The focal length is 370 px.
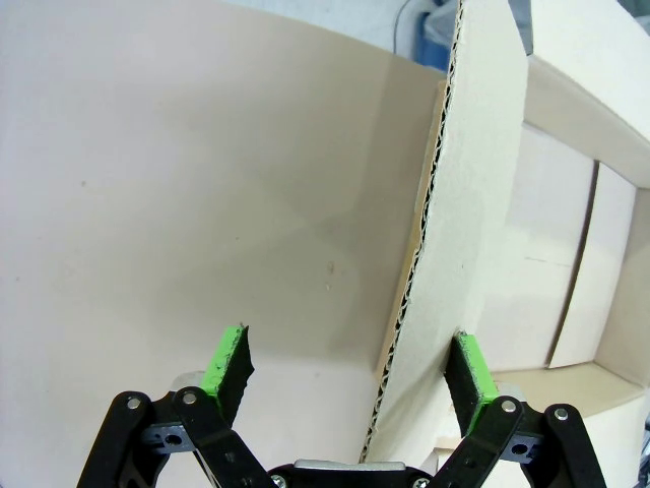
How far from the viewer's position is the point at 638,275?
34.8 centimetres

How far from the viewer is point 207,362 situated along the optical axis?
10.55 inches

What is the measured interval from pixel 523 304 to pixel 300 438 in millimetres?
255

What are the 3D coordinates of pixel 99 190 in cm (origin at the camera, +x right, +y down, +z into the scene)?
(-15.8, -4.1, 22.2)

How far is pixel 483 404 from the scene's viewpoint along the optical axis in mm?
98

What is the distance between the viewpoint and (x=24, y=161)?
0.20 metres

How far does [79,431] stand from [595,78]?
49.4 centimetres

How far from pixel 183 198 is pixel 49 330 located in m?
0.16

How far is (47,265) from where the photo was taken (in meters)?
0.22

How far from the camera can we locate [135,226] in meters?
0.23

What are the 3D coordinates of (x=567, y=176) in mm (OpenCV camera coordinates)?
(251, -76, 320)

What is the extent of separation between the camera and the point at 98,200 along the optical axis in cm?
22.3

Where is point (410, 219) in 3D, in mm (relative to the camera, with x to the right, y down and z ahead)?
(68, -24, 288)

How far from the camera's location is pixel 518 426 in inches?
3.31

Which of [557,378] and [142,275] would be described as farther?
[557,378]

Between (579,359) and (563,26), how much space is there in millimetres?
401

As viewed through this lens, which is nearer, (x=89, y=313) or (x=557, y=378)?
(x=89, y=313)

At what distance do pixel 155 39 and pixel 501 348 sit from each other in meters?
0.41

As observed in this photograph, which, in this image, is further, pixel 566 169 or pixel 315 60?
pixel 566 169

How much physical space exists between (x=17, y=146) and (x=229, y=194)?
172mm

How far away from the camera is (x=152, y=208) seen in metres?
0.23
